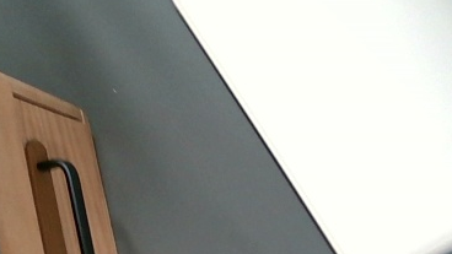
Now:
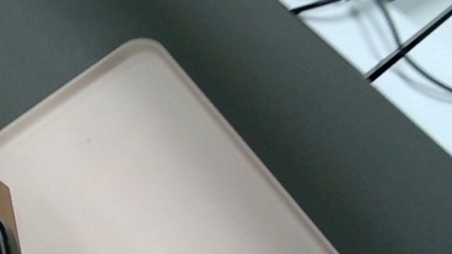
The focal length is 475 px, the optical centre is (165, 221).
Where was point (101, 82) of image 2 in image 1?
out of view
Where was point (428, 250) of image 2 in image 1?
out of view
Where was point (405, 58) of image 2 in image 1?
out of view
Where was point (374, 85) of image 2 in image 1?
out of view
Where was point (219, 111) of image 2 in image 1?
out of view
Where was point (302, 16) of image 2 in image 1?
out of view
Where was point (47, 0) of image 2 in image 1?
out of view
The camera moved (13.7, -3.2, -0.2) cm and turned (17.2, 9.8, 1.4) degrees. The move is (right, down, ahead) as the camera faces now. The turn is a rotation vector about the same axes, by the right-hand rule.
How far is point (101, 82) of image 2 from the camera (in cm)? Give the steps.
In image 1: out of view, so can't triangulate
Depth ≈ 55.6 cm
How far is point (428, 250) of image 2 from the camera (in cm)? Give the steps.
In image 1: out of view, so can't triangulate
Depth ≈ 45.6 cm
